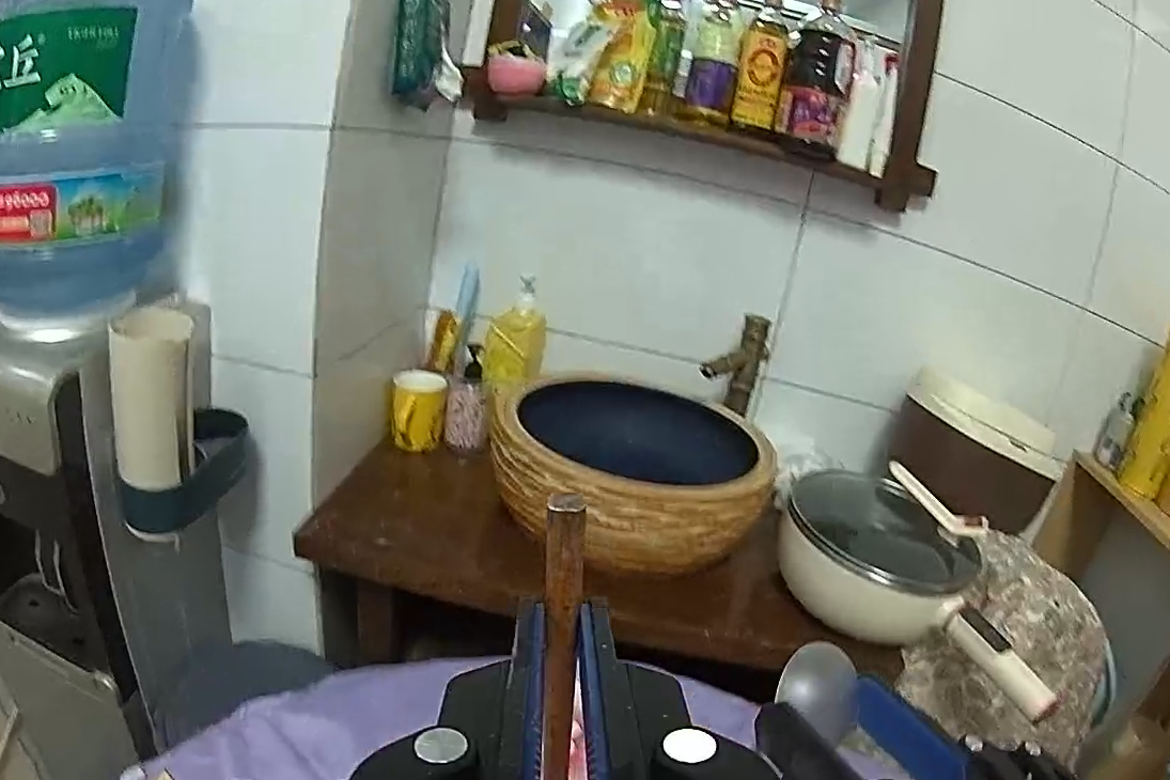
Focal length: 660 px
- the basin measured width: 34.4 cm
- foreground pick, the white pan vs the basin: the white pan
